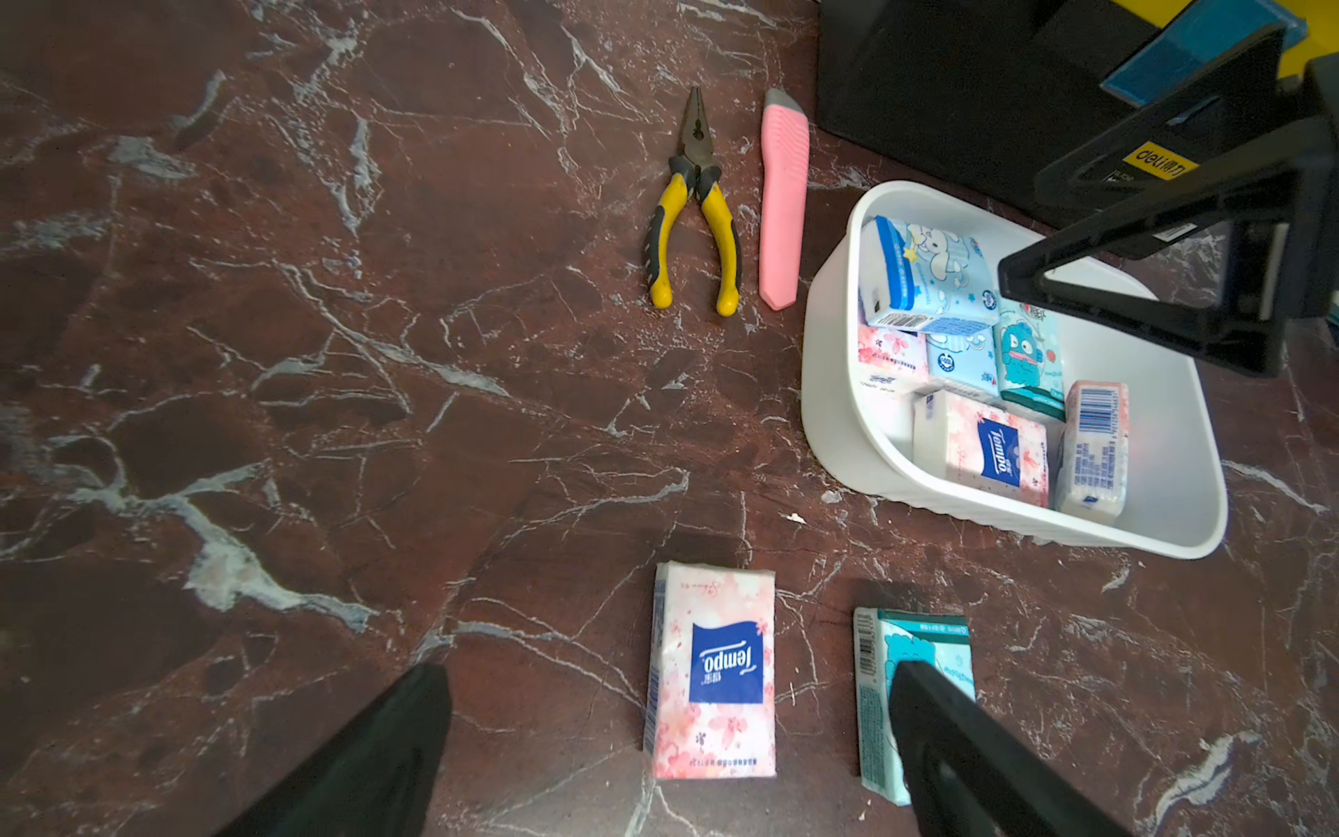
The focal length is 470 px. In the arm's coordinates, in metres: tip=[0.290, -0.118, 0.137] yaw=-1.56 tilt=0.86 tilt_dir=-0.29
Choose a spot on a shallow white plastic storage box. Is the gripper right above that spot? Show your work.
Shallow white plastic storage box: pixel (1174, 518)
Going straight down, the gripper lands at: (576, 634)
Error right in the image ≈ 0.330 m
Error up in the image ≈ 0.050 m
Image right, in the arm's axes = (cos(yaw), sin(yaw)) = (cos(-1.56), sin(-1.56)) = (0.011, -1.000)
Image up, in the arm's axes = (-sin(yaw), cos(yaw)) = (1.000, 0.011)
Move = error right * image right + error up * image up = 0.330 * (0.011, -1.000) + 0.050 * (1.000, 0.011) = (0.054, -0.329) m
Goal = tip + move = (0.290, -0.118) + (0.054, -0.329) = (0.344, -0.447) m
Length of the move = sqrt(0.054^2 + (-0.329)^2) = 0.333 m
Lined up (within 0.02 m)? 0.333 >= 0.02, so no
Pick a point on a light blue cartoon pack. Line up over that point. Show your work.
Light blue cartoon pack: pixel (927, 277)
Going straight down, the gripper lands at: (576, 634)
Error right in the image ≈ 0.166 m
Error up in the image ≈ 0.162 m
Image right, in the arm's axes = (cos(yaw), sin(yaw)) = (cos(-1.56), sin(-1.56)) = (0.011, -1.000)
Image up, in the arm's axes = (-sin(yaw), cos(yaw)) = (1.000, 0.011)
Move = error right * image right + error up * image up = 0.166 * (0.011, -1.000) + 0.162 * (1.000, 0.011) = (0.164, -0.164) m
Goal = tip + move = (0.290, -0.118) + (0.164, -0.164) = (0.454, -0.282) m
Length of the move = sqrt(0.164^2 + (-0.164)^2) = 0.232 m
Already lined up (within 0.02 m)? 0.232 >= 0.02, so no
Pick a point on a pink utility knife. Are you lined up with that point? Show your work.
Pink utility knife: pixel (783, 117)
Going straight down, the gripper lands at: (576, 634)
Error right in the image ≈ 0.119 m
Error up in the image ≈ 0.302 m
Image right, in the arm's axes = (cos(yaw), sin(yaw)) = (cos(-1.56), sin(-1.56)) = (0.011, -1.000)
Image up, in the arm's axes = (-sin(yaw), cos(yaw)) = (1.000, 0.011)
Move = error right * image right + error up * image up = 0.119 * (0.011, -1.000) + 0.302 * (1.000, 0.011) = (0.303, -0.116) m
Goal = tip + move = (0.290, -0.118) + (0.303, -0.116) = (0.593, -0.234) m
Length of the move = sqrt(0.303^2 + (-0.116)^2) = 0.324 m
Lined up (within 0.02 m)? 0.324 >= 0.02, so no
